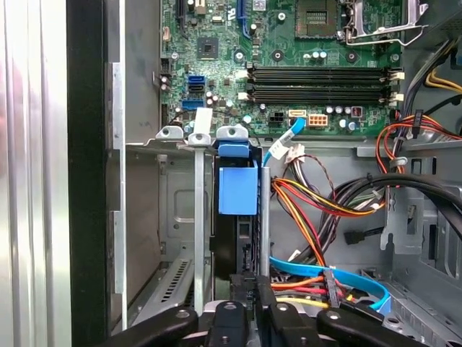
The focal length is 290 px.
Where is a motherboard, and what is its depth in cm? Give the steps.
Location: (268, 63)
Opposite edges: (161, 68), (398, 68)
Span in pixels = 398 - 161 = 237 px
True span ≈ 23.5 cm
Distance = focal length × true span / span in pixels = 290 × 23.5 / 237 = 28.8 cm
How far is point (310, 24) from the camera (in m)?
0.28
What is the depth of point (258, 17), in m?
0.29
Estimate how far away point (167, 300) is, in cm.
20.9
